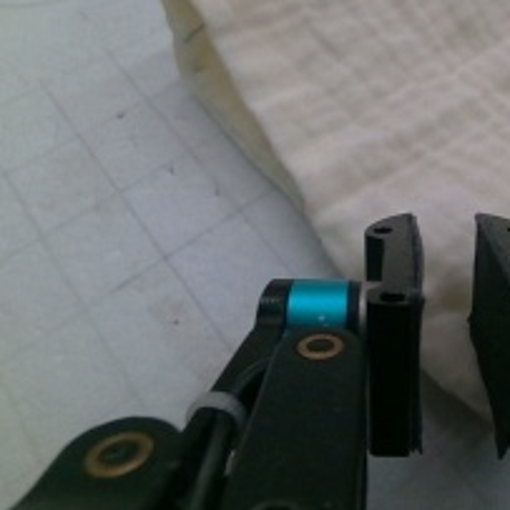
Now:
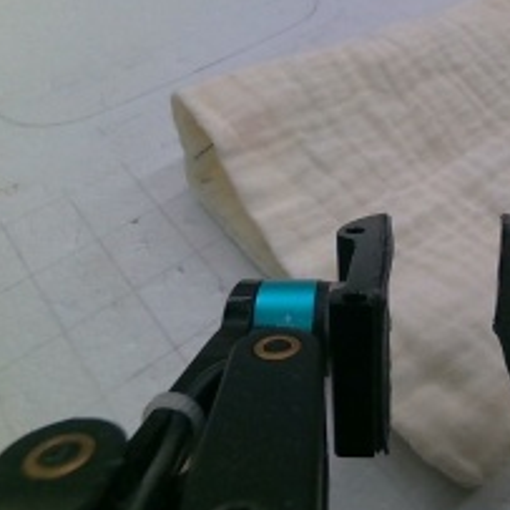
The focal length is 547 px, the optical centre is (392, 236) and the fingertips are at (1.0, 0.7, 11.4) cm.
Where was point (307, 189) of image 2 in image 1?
[315, 77]
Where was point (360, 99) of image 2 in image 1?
out of view
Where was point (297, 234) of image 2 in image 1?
[302, 129]
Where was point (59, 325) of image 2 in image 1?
[36, 230]
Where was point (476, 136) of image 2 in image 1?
out of view
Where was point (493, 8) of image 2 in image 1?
out of view
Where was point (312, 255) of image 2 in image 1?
[320, 153]
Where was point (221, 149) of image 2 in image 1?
[212, 25]
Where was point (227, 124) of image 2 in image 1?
out of view
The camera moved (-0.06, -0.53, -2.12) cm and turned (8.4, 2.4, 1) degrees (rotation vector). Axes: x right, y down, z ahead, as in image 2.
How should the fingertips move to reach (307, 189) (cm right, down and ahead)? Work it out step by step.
In image 1: (315, 77)
Lens distortion: small
Without the rotation = (315, 77) rotated by (-8.4, -2.4, -1) degrees = (292, 162)
Shift in y = 162 - 189 = -27 px
Pixels from centre = 162 - 236 = -74 px
Depth = (focal length * move down - pixels from centre * move ahead) / shift = (547 * (-0.53) - (-74) * (-2.12)) / (-27) = (-289.91 - 156.88) / (-27) = -446.79 / (-27) = 16.5 cm
Right of the camera = (x - centre x) * depth / focal length = (307 - 392) * 16.5 / 547 = -2.6 cm
Down from the camera = (y - centre y) * depth / focal length = (189 - 236) * 16.5 / 547 = -1.4 cm
Offset = (right, down, depth) - fingertips = (-2.6, -1.4, 16.5) - (1.0, 0.7, 11.4) = (-3.6, -2.1, 5.1) cm
Between the fingers? no
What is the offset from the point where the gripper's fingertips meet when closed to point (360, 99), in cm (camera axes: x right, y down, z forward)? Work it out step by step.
In image 1: out of view, so can't triangulate
Depth by eye: about 18.8 cm
Right of the camera = (x - centre x) * depth / focal length = (360 - 392) * 18.8 / 547 = -1.1 cm
Down from the camera = (y - centre y) * depth / focal length = (99 - 236) * 18.8 / 547 = -4.7 cm
Offset = (right, down, depth) - fingertips = (-1.1, -4.7, 18.8) - (1.0, 0.7, 11.4) = (-2.1, -5.4, 7.4) cm
Between the fingers? no
